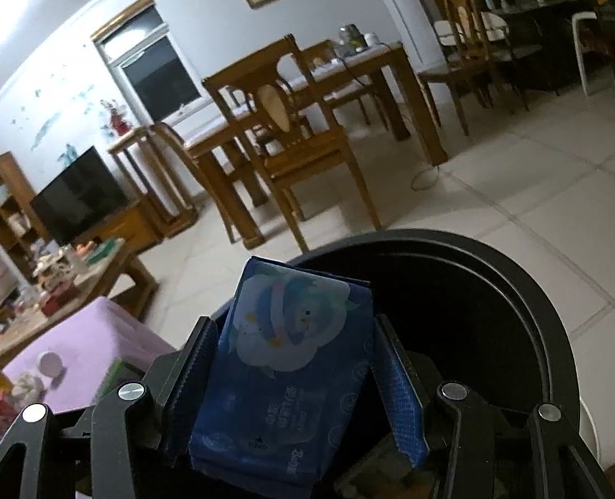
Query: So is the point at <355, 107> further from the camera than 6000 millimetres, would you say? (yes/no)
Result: no
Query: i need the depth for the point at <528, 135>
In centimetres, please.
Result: around 176.3 centimetres
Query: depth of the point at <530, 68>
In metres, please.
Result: around 2.010 metres
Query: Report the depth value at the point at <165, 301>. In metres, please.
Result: around 2.141 metres
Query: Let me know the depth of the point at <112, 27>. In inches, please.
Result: around 103.1 inches
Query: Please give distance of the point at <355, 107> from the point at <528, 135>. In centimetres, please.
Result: around 193.8 centimetres
